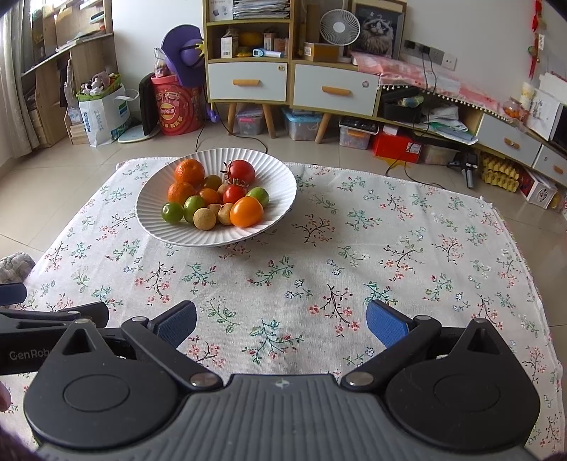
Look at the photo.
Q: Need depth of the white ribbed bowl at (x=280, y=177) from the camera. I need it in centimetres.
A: 34.5 centimetres or so.
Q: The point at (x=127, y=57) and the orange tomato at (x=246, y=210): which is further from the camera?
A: The point at (x=127, y=57), I'd say.
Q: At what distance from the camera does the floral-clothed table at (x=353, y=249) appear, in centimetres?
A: The floral-clothed table at (x=353, y=249) sits about 31.1 centimetres away.
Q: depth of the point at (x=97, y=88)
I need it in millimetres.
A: I'd estimate 989 millimetres.
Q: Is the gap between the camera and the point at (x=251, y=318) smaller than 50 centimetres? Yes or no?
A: Yes
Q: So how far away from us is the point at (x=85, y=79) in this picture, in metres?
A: I'd say 1.030 metres.
